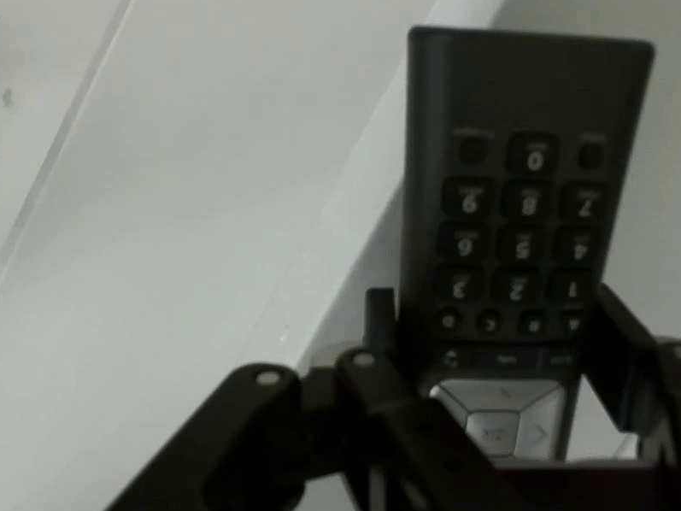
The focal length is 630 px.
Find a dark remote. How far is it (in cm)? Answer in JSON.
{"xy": [525, 97], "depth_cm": 12.2}
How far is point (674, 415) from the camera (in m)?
0.10
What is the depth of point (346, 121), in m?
0.49
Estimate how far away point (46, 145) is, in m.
0.78
